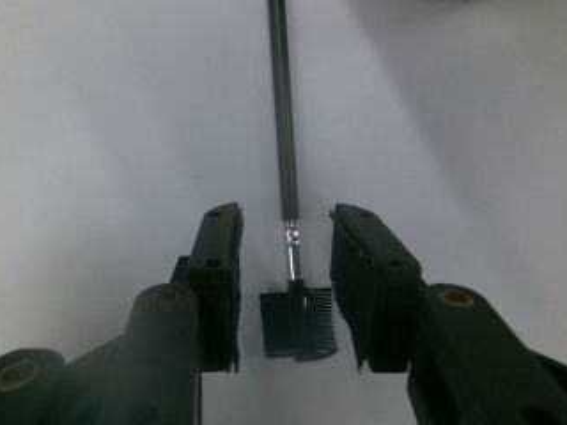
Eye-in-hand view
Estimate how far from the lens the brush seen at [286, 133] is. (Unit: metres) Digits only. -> 0.130
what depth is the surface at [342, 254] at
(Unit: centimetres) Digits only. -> 9.2
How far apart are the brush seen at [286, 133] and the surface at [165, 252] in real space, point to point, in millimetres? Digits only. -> 61
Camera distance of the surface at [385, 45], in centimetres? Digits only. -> 12.8
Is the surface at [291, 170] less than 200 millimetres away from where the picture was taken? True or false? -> True.
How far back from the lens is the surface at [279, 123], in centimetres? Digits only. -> 13.1
